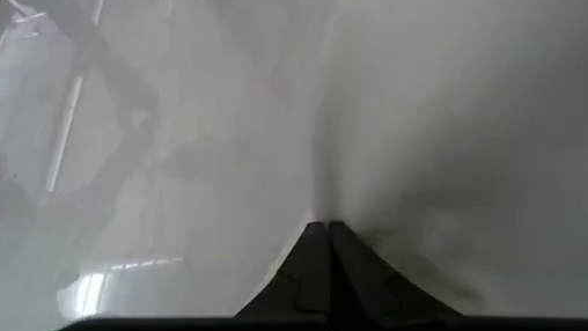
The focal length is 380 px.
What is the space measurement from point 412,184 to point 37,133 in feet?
0.599

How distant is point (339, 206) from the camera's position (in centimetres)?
12.1

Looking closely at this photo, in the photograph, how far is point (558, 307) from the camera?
9.2 centimetres

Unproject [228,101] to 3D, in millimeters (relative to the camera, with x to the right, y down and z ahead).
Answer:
(-26, -26, 153)

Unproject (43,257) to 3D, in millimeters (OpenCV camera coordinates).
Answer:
(-105, 38, 154)

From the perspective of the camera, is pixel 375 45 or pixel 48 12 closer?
pixel 375 45

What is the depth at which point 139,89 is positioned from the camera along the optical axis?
17.4 centimetres

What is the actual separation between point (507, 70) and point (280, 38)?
0.084 metres

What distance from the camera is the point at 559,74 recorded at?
111 millimetres

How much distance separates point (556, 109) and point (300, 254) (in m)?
0.085

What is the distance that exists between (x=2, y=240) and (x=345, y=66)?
16.9 centimetres

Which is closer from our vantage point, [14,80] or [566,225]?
[566,225]

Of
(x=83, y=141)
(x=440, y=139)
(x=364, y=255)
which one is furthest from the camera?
(x=83, y=141)

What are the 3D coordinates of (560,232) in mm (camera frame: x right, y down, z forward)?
(69, 17, 97)

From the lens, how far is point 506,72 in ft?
0.383

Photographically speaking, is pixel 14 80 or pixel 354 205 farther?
pixel 14 80

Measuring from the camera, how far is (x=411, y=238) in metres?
0.110

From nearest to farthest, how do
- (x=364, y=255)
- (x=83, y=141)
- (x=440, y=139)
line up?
(x=364, y=255), (x=440, y=139), (x=83, y=141)

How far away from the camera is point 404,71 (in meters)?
0.130

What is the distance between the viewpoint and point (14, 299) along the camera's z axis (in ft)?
0.495

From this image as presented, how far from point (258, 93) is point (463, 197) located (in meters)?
0.083

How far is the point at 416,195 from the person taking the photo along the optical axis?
113 millimetres

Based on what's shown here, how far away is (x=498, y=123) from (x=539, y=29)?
3.3 cm
